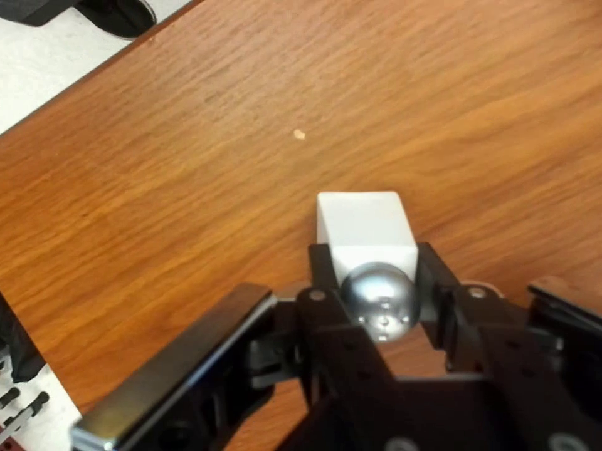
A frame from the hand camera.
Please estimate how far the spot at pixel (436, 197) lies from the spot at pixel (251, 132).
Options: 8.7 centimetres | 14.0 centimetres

8.7 centimetres

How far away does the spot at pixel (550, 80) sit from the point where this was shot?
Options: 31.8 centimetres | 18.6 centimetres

18.6 centimetres

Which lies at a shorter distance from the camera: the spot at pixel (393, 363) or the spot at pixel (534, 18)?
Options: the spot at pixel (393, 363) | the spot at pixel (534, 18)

the spot at pixel (534, 18)

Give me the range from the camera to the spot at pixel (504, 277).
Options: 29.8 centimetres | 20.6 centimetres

20.6 centimetres

